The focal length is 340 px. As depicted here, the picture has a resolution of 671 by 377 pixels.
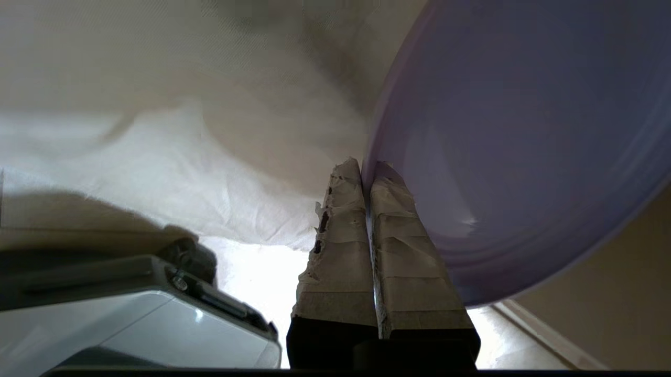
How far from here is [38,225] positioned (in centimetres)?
51.5

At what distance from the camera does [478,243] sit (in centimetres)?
19.8

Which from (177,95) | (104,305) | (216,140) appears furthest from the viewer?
(104,305)

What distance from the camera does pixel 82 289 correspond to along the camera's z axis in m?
0.374

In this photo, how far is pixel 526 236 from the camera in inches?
8.02

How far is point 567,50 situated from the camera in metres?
0.161

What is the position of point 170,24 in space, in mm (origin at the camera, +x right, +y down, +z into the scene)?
(-69, -70, 140)

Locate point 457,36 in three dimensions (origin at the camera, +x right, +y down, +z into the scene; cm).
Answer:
(4.9, -6.3, 13.7)

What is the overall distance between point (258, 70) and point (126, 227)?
542mm

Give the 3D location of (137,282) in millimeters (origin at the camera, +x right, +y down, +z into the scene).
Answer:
(-232, 104, 396)

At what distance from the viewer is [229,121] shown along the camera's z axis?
0.193 m

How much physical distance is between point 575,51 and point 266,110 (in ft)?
0.513

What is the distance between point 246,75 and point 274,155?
66mm

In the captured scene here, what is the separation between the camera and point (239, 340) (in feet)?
1.586

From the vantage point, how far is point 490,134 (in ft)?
0.561

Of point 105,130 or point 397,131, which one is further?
point 105,130

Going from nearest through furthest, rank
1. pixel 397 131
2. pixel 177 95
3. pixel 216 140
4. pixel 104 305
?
pixel 397 131 < pixel 177 95 < pixel 216 140 < pixel 104 305

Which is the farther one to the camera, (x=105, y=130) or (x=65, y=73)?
(x=105, y=130)

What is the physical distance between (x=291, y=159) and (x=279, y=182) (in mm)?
34

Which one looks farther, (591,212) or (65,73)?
(591,212)

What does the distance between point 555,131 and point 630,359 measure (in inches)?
6.58

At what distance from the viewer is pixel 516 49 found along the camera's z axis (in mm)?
151

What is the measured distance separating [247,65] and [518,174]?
154mm
